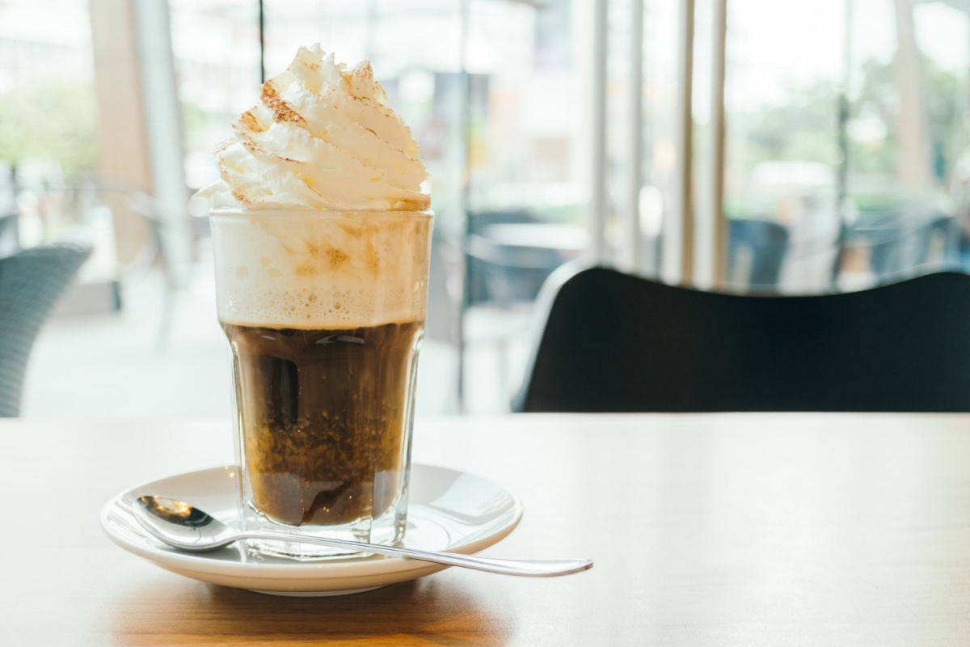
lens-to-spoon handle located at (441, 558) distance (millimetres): 462
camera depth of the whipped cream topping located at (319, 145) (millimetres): 502
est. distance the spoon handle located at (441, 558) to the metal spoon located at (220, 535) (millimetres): 92
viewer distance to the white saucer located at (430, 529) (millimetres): 542
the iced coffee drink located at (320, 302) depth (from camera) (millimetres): 504
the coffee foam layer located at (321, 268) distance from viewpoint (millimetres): 498
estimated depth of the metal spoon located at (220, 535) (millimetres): 507
